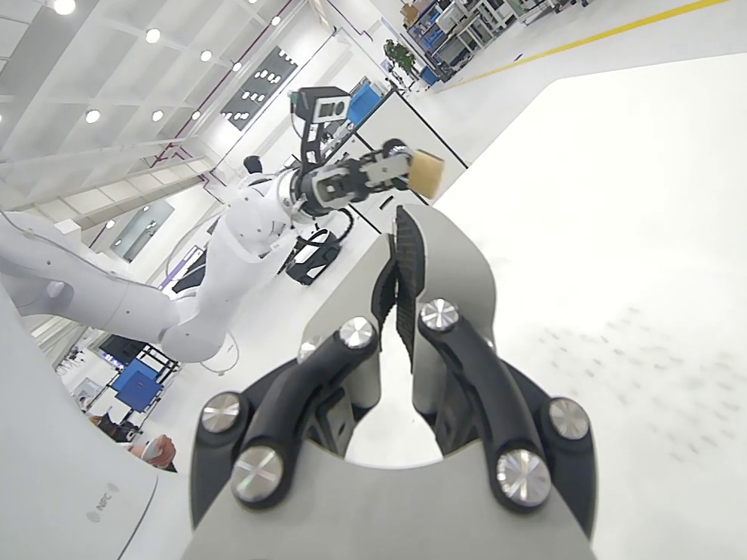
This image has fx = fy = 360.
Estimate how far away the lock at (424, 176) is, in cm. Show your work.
Physical span ≈ 4.4 cm
Opposite edges: (419, 195), (431, 154)
Apparent span = √((431 - 419)² + (195 - 154)²) = 43 px
Depth = focal length · physical span / apparent span = 360 · 4.4 / 43 = 36.8 cm
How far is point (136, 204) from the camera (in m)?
5.550
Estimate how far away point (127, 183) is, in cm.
553.0
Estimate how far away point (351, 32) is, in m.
6.147
